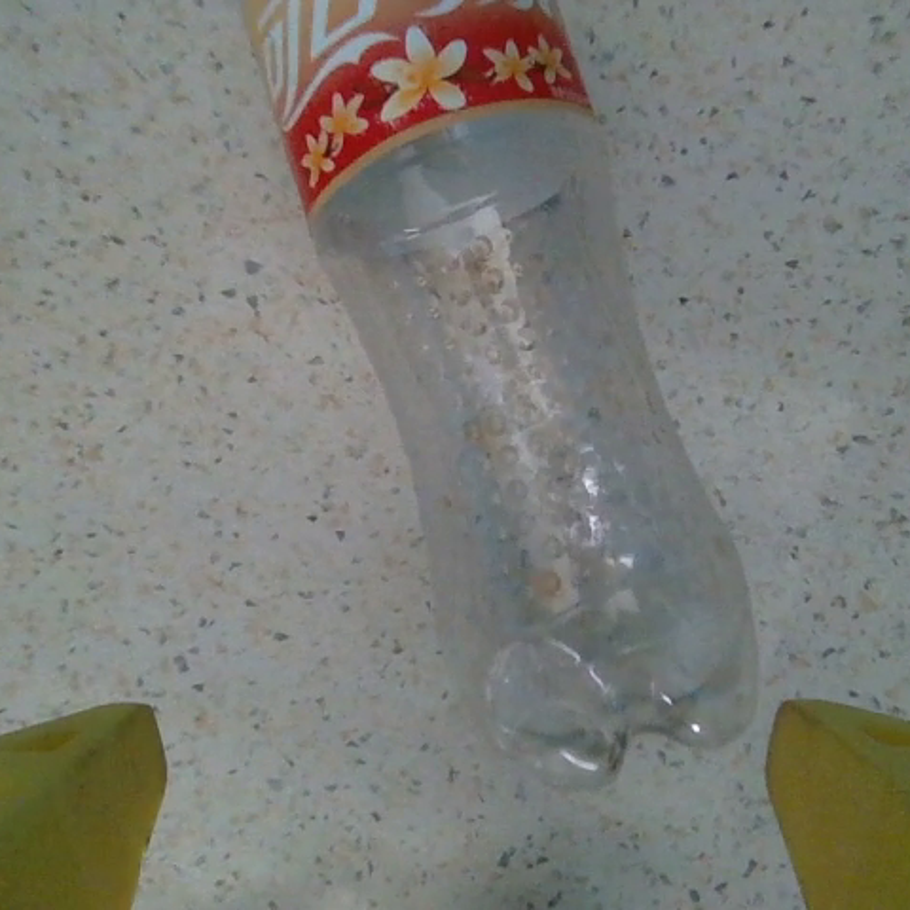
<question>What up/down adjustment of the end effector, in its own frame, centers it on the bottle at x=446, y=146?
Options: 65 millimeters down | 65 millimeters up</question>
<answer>65 millimeters up</answer>
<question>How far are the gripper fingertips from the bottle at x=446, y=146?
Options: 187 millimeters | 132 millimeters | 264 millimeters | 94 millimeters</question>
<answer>94 millimeters</answer>
